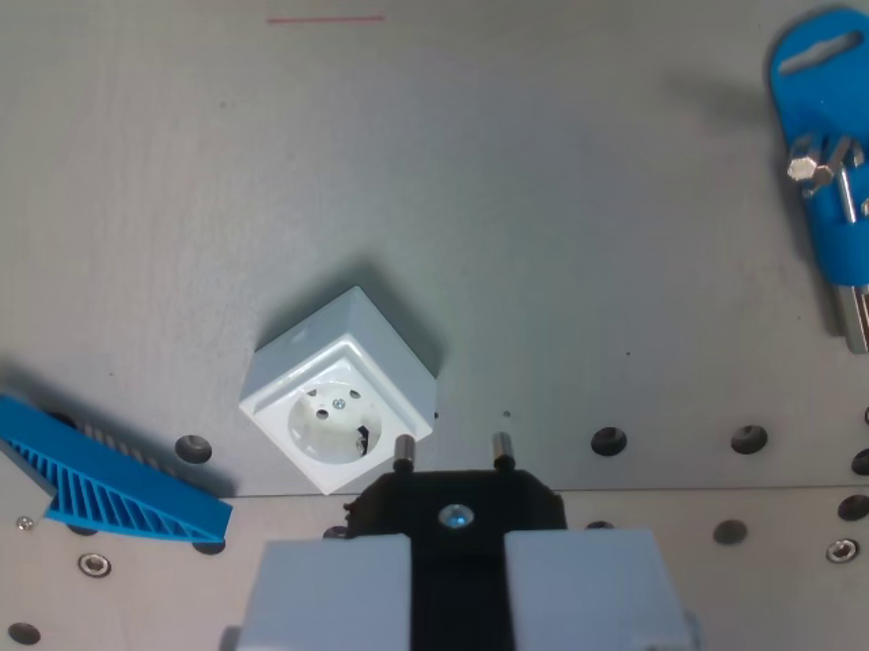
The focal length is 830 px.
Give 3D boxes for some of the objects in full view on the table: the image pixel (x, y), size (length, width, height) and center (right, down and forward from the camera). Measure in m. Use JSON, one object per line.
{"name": "white power socket", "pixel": [336, 392], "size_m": [0.061, 0.061, 0.050], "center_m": [-0.041, 0.026, 0.369]}

